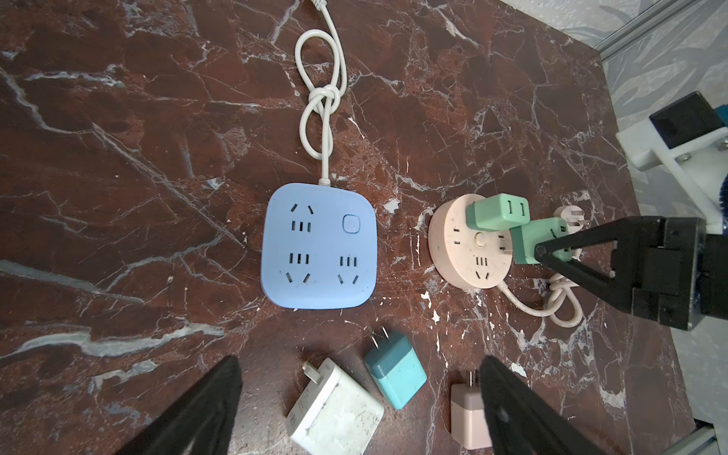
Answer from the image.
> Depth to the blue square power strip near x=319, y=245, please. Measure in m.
0.215 m
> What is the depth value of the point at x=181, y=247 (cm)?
20.4 cm
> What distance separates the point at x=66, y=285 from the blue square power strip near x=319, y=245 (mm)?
172 mm
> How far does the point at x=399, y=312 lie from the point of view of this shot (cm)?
26.5 cm
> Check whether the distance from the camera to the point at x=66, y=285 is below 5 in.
no
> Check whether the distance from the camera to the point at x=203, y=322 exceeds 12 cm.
yes
